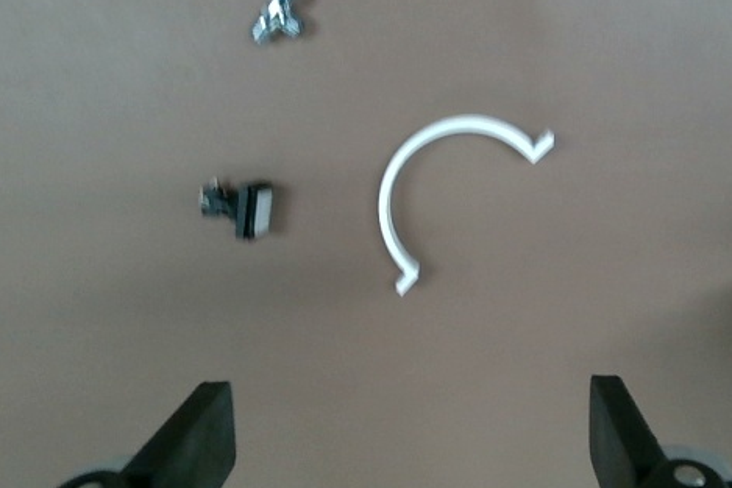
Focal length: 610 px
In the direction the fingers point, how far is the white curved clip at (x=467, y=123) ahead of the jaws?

38.3 cm

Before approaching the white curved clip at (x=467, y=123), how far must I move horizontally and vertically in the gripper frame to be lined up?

Right by 2.3 cm / up by 6.3 cm

